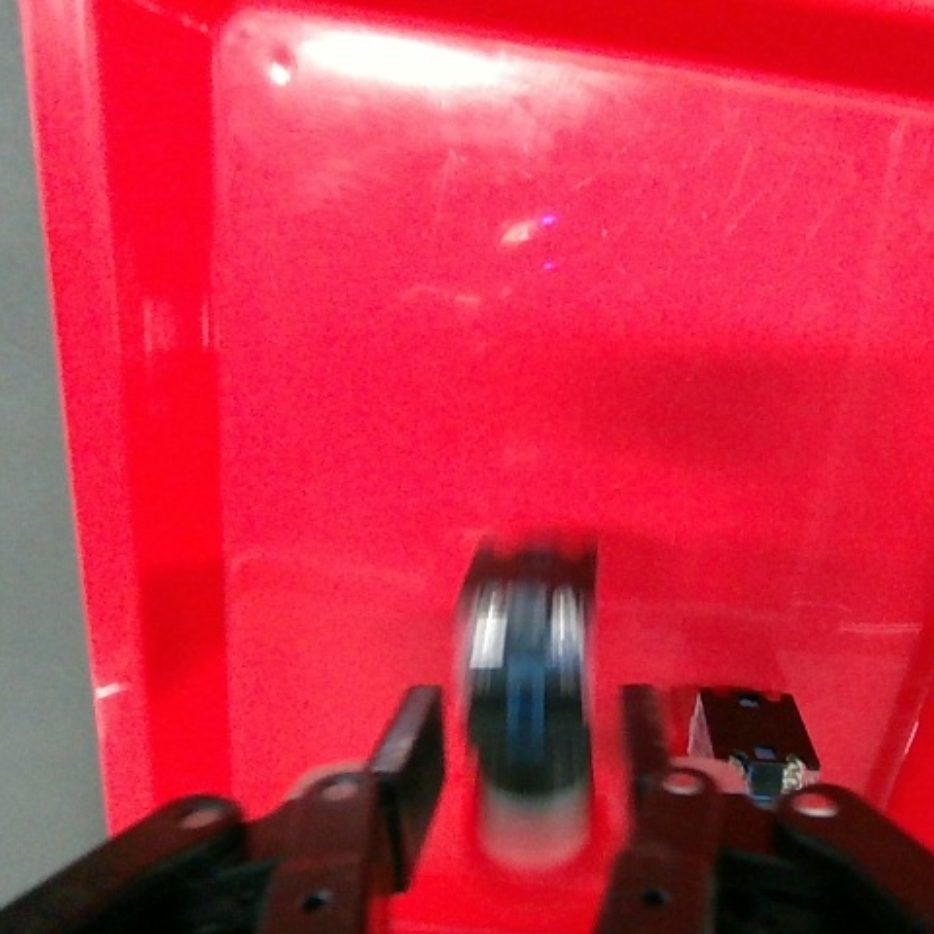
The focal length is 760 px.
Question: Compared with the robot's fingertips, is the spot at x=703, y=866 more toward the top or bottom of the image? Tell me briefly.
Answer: The spot at x=703, y=866 is nearer the bottom of the image than the robot's fingertips.

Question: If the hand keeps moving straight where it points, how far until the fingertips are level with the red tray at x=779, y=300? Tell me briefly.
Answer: 3.7 centimetres from the fingertips.

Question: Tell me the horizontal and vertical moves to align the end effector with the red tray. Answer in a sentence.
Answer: Move 6.1 centimetres to the right and 10.4 centimetres up to align with the red tray.

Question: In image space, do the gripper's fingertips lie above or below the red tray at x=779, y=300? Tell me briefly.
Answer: The gripper's fingertips appear below the red tray at x=779, y=300 in the image.

